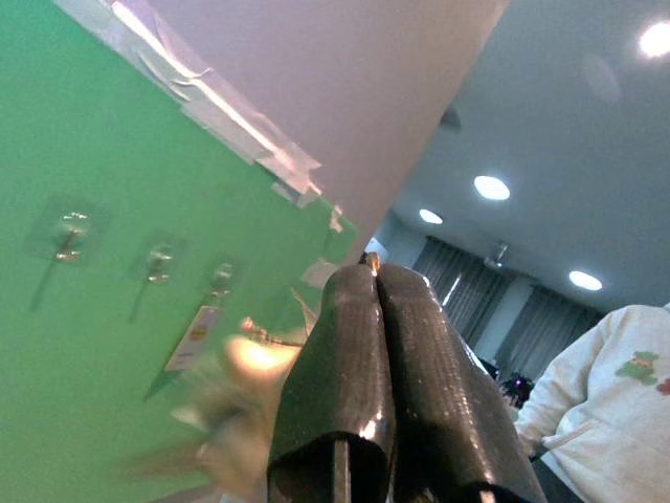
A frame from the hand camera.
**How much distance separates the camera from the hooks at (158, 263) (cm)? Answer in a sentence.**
It's roughly 43.1 cm from the lens.

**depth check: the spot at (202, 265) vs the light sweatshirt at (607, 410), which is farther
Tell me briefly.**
The light sweatshirt at (607, 410).

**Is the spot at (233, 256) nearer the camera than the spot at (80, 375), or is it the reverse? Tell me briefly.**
the spot at (80, 375)

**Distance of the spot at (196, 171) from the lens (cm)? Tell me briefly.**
Close to 42.8 cm.

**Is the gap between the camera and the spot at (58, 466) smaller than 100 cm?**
Yes.

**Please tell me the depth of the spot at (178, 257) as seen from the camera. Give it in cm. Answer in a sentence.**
The spot at (178, 257) sits about 45.0 cm away.

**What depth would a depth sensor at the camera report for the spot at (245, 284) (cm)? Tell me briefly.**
About 55.8 cm from the camera.

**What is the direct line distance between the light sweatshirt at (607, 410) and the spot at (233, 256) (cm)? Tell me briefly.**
Close to 85.8 cm.

